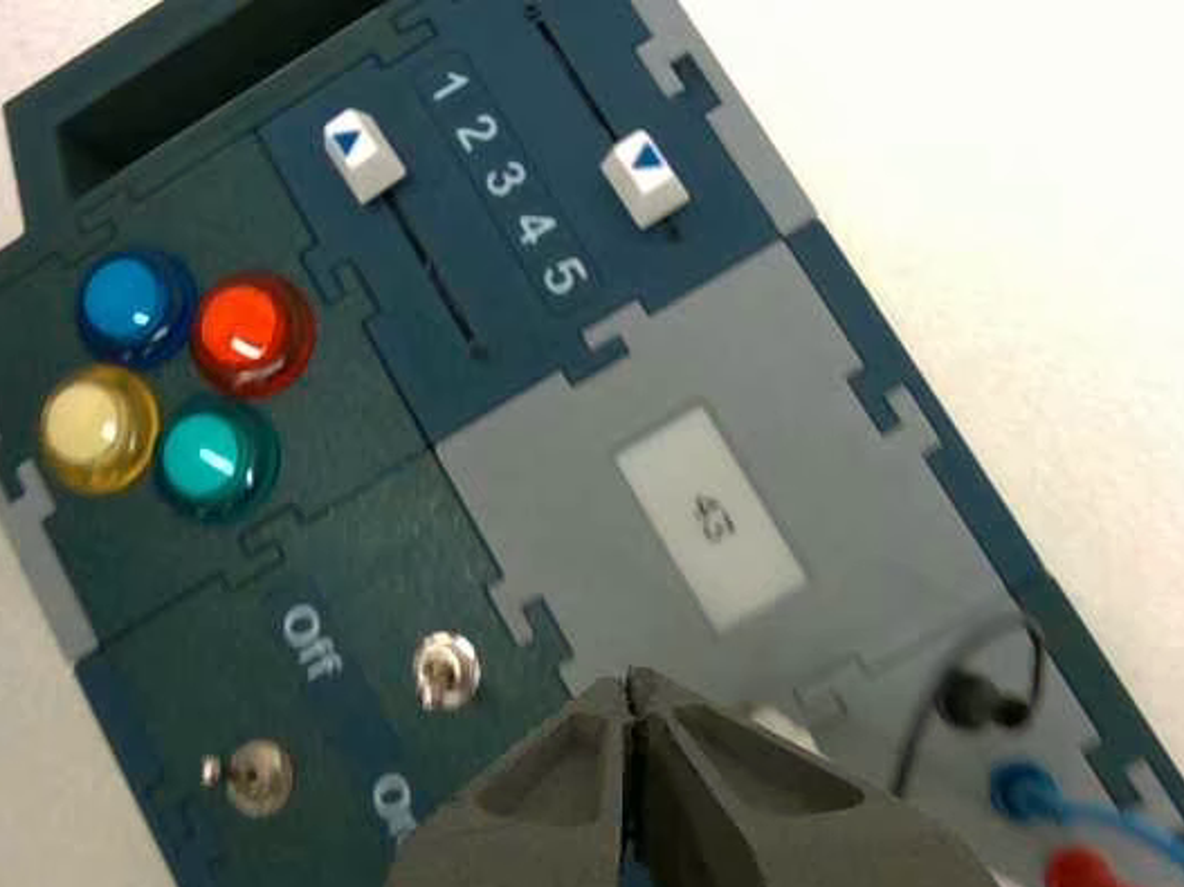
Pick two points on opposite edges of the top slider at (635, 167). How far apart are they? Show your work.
Physical span ≈ 2.0 cm
Edges: (618, 140), (667, 216)
Span in the image = √((667 − 618)² + (216 − 140)²) = 90 px
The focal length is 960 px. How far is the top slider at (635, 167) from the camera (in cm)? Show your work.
Distance from the camera = focal length × physical span / span in the image = 960 × 2.0 / 90 = 21.3 cm
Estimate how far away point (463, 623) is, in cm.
23.0
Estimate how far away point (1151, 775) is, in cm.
20.8
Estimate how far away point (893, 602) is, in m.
0.218
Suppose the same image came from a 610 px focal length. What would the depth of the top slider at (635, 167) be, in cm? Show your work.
Distance from the camera = focal length × physical span / span in the image = 610 × 2.0 / 90 = 13.6 cm
